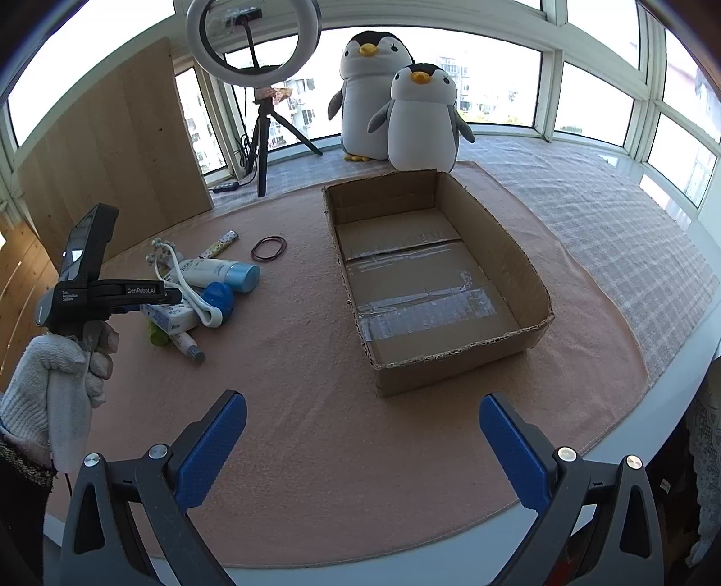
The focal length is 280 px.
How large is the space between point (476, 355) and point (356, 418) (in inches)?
4.40

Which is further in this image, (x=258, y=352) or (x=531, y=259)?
(x=531, y=259)

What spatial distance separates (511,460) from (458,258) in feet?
0.91

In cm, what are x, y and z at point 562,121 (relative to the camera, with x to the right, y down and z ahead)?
(70.5, -67.2, 60.6)

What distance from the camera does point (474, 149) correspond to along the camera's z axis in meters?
0.54

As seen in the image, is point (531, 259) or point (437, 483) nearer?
point (437, 483)

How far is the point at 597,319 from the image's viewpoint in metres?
0.25

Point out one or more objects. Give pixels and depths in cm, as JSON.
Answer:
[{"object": "cardboard box", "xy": [490, 253], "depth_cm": 28.4}]

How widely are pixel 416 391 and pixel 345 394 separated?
6.3cm

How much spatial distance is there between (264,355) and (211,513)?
0.17 meters

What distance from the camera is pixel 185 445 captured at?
6.6cm

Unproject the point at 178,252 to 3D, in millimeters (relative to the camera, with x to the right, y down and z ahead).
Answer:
(-325, -107, 407)

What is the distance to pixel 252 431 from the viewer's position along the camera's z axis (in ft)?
0.74

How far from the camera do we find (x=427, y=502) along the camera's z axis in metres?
0.18

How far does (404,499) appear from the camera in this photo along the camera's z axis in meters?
0.18

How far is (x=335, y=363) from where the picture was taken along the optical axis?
259mm

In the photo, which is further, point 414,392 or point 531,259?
point 531,259

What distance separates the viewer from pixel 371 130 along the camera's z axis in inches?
16.01
